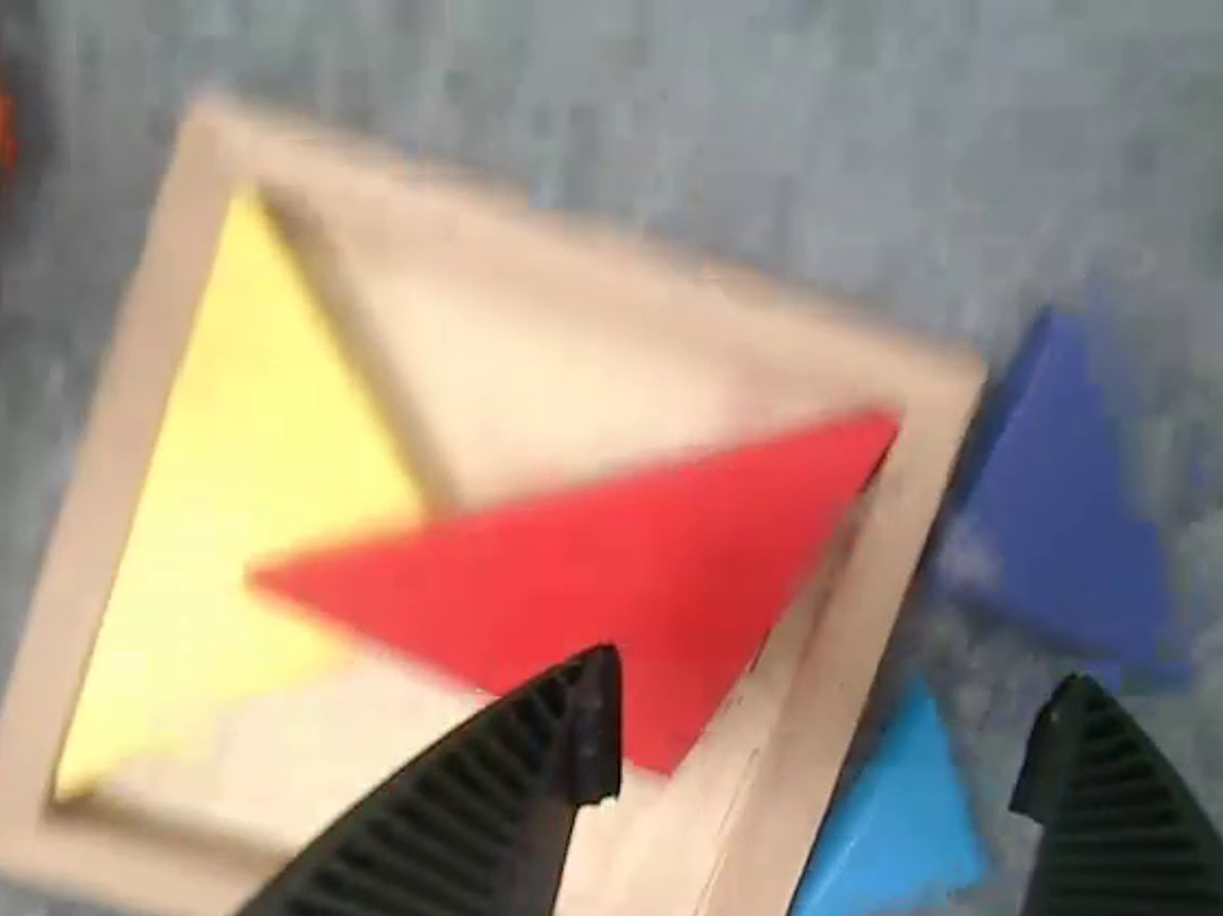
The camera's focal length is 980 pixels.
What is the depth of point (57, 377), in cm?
15.8
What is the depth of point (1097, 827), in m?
0.09
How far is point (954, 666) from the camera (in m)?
0.17
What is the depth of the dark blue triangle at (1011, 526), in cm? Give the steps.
True size ≈ 3.1 cm
Edges: (936, 552), (1126, 488)
Apparent size = √((1126 − 936)² + (552 − 488)²) = 200 px
Distance from the camera = focal length × true size ÷ apparent size = 980 × 3.1 ÷ 200 = 15.2 cm
